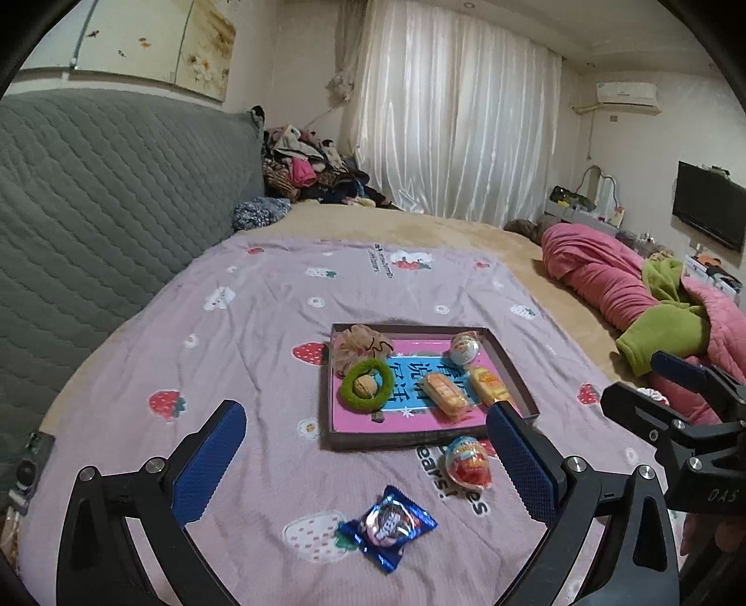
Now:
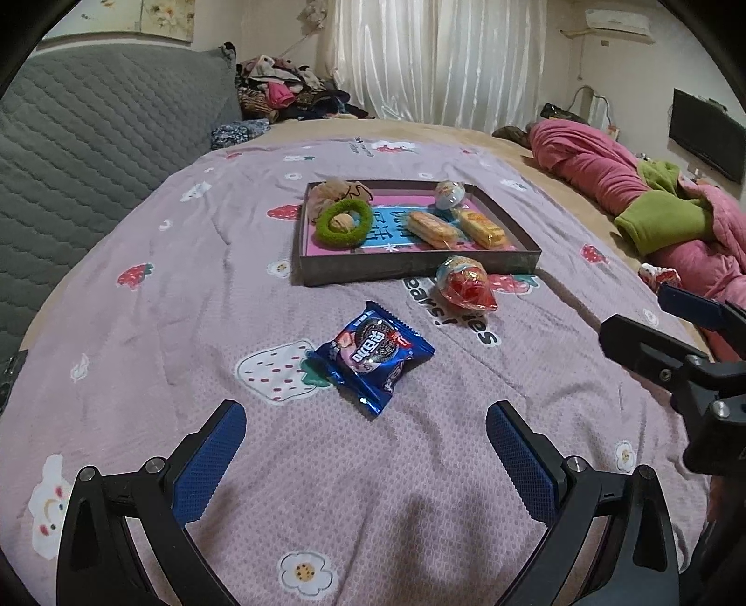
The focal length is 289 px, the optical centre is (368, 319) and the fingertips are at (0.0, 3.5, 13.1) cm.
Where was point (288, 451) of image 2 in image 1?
[327, 596]
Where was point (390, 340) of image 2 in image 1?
[405, 521]
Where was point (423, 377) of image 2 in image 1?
[425, 543]
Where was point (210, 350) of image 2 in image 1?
[257, 516]
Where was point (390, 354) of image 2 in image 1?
[404, 533]
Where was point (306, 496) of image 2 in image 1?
out of view
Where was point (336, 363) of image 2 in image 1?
[362, 537]
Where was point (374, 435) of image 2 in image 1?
[387, 585]
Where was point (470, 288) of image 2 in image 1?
[472, 473]
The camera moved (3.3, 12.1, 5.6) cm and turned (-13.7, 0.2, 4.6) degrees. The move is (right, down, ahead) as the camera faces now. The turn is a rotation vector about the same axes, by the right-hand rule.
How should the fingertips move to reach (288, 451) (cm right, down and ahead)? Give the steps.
Match in image 1: (327, 596)
Lens distortion: large, but it has little effect on this depth
Corrected for the turn = (327, 596) rotated by (13.7, -0.2, -4.6) degrees = (349, 488)
Parallax in x = 349 - 288 = 61 px
Pixels from centre = 349 - 368 = -19 px
Depth = (focal length * move right - pixels from centre * move ahead) / parallax = (289 * 3.3 - (-19) * 5.6) / 61 = (953.7 - (-106.4)) / 61 = 1060.1 / 61 = 17.4 cm
Right of the camera ~ -5.3 cm
Down from the camera ~ 8.8 cm
From the fingertips = (right, down, depth) - fingertips = (-5.3, 8.8, 17.4) - (0.0, 3.5, 13.1) = (-5.3, 5.3, 4.3) cm
Between the fingers? no
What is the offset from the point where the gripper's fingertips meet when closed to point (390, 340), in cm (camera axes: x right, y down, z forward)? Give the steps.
Match in image 1: (405, 521)
Lens distortion: too large to triangulate
Depth ~ 22.0 cm
Right of the camera = (x - centre x) * depth / focal length = (390 - 368) * 22.0 / 289 = 1.7 cm
Down from the camera = (y - centre y) * depth / focal length = (340 - 319) * 22.0 / 289 = 1.6 cm
From the fingertips = (right, down, depth) - fingertips = (1.7, 1.6, 22.0) - (0.0, 3.5, 13.1) = (1.7, -1.9, 8.9) cm
Between the fingers? no
